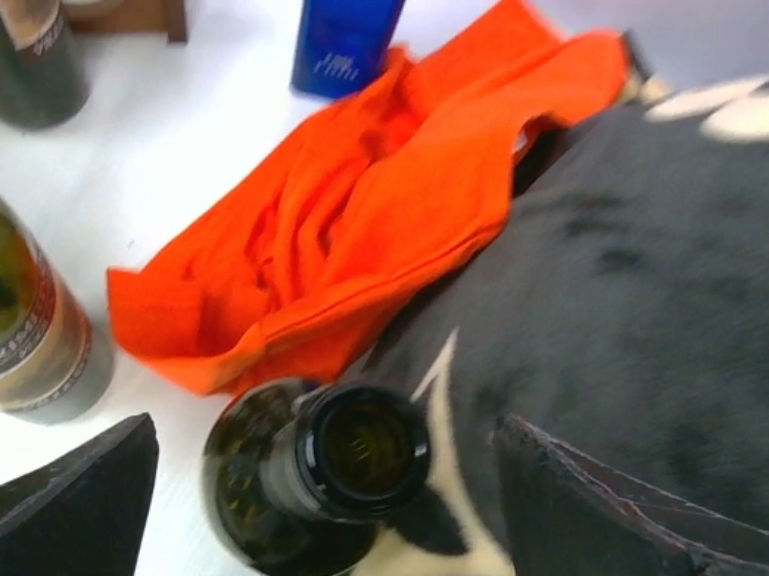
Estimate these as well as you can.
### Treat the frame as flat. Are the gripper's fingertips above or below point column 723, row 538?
above

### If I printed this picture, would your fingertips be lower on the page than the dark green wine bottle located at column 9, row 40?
yes

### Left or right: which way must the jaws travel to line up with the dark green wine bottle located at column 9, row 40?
left

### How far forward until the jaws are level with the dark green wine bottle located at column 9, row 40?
0.271 m

